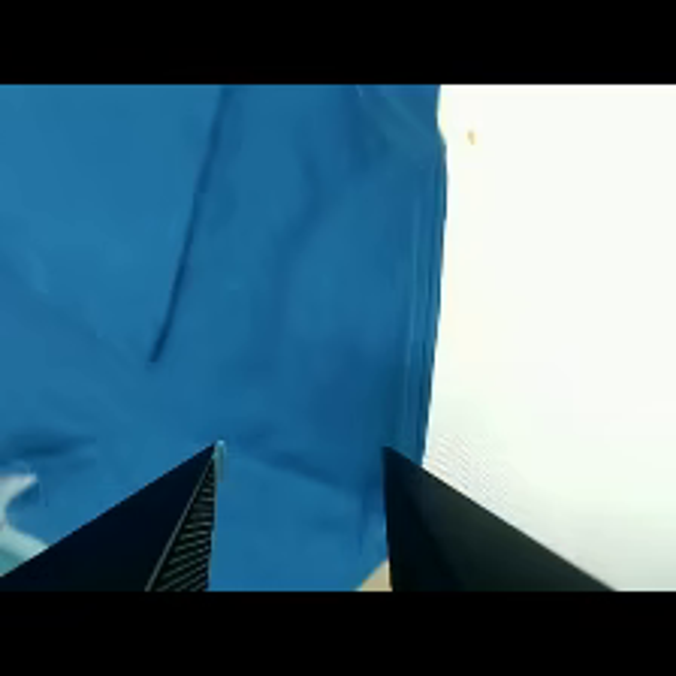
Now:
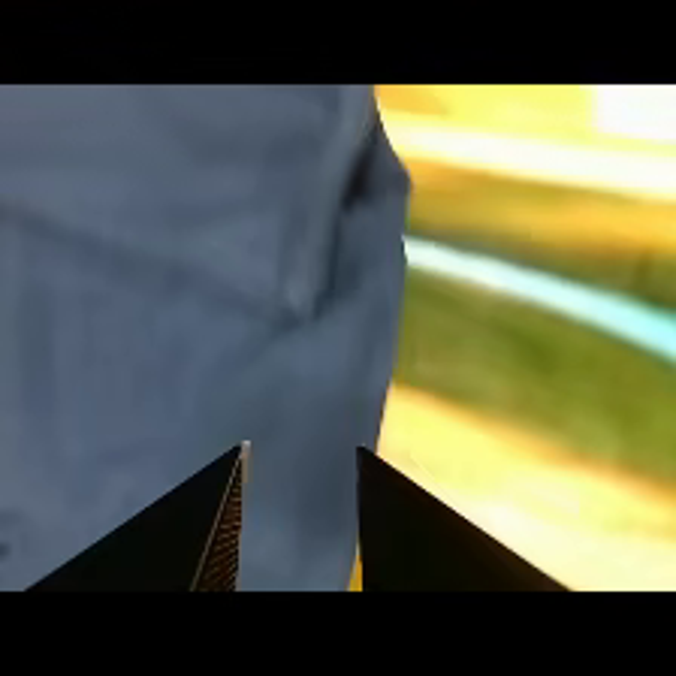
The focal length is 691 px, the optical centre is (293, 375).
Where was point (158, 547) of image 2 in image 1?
on the gripper
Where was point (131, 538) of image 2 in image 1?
on the gripper
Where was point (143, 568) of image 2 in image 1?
on the gripper
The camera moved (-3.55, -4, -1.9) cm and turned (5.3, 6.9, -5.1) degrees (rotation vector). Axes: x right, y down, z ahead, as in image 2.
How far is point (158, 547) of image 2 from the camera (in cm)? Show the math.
In image 1: it moves with the camera, so can't triangulate
Depth by eye ≈ 13.2 cm
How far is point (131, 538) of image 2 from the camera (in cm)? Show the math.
In image 1: it moves with the camera, so can't triangulate
Depth by eye ≈ 13.6 cm
